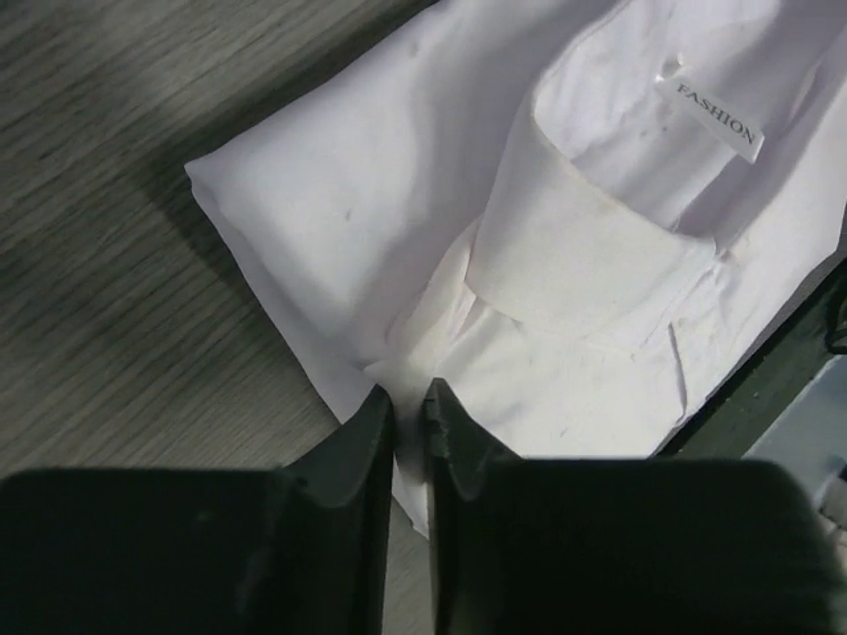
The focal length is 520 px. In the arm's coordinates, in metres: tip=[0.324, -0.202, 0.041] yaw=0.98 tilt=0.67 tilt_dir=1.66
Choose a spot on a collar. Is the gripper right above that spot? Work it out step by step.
Collar: at (569, 252)
Where the gripper would land: (366, 341)
Error right in the picture ≈ 0.056 m
Error up in the picture ≈ 0.031 m
Picture right, in the arm's axes = (cos(yaw), sin(yaw)) = (cos(0.98), sin(0.98)) = (0.557, 0.830)
Picture up, in the arm's axes = (-sin(yaw), cos(yaw)) = (-0.830, 0.557)
Move = error right × picture right + error up × picture up = 0.056 × (0.557, 0.830) + 0.031 × (-0.830, 0.557) = (0.005, 0.064) m
Goal = tip + move = (0.324, -0.202) + (0.005, 0.064) = (0.329, -0.138) m
Distance to move = √(0.005² + 0.064²) = 0.064 m
Lined up (within 0.02 m)? 0.064 ≥ 0.02, so no
